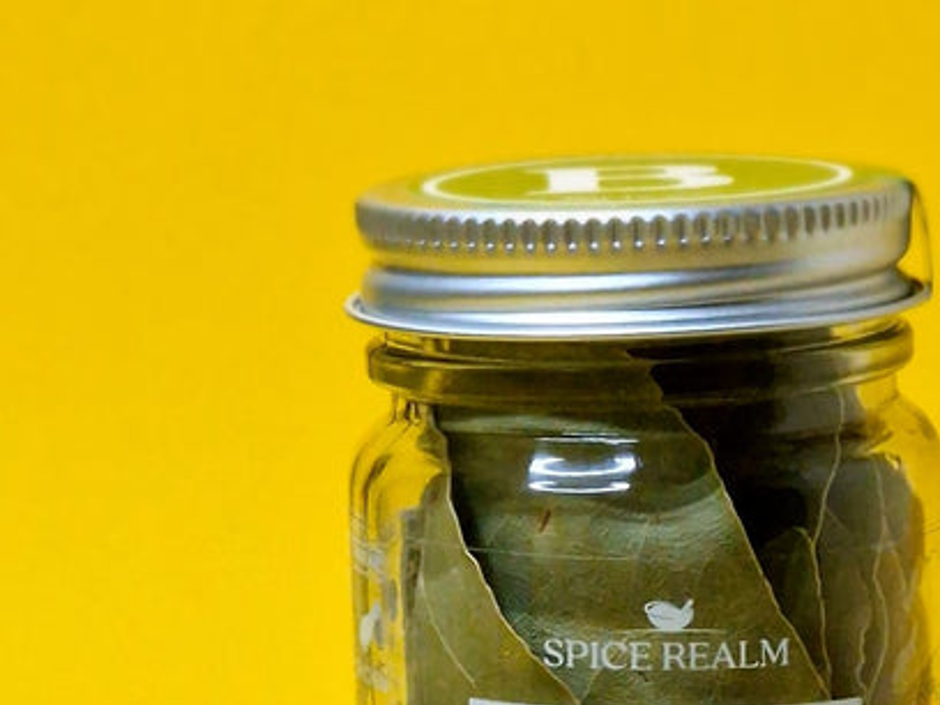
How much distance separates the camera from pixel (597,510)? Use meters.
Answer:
Estimated at 0.425m.
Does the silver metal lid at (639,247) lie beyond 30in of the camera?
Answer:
no
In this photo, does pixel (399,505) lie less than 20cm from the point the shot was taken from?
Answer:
no
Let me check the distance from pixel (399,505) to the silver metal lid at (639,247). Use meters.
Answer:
Estimated: 0.039m.
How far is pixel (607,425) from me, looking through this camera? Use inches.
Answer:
Its depth is about 16.8in.
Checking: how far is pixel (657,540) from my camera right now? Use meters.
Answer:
Close to 0.424m.
